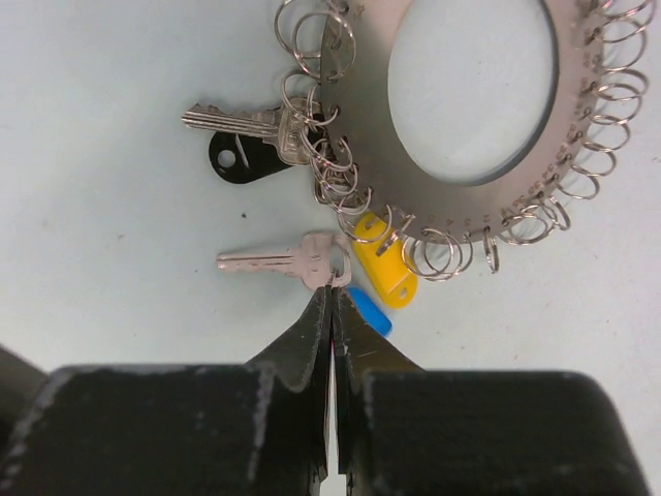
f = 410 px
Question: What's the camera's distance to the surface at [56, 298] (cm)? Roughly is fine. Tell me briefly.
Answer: The distance between the lens and the surface at [56, 298] is 14 cm.

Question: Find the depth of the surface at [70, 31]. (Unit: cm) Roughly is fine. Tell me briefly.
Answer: The z-distance from the camera to the surface at [70, 31] is 12 cm.

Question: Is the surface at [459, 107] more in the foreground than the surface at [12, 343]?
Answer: no

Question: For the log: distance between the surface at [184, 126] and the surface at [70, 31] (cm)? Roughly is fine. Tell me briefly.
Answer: Straight-line distance, the surface at [184, 126] to the surface at [70, 31]: 4 cm.

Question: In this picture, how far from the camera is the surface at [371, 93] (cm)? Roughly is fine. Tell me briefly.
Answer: From where the picture was taken, the surface at [371, 93] is about 15 cm away.

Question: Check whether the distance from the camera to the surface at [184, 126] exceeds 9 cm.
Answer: yes

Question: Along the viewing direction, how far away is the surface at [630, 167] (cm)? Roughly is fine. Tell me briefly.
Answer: The z-distance from the camera to the surface at [630, 167] is 22 cm.

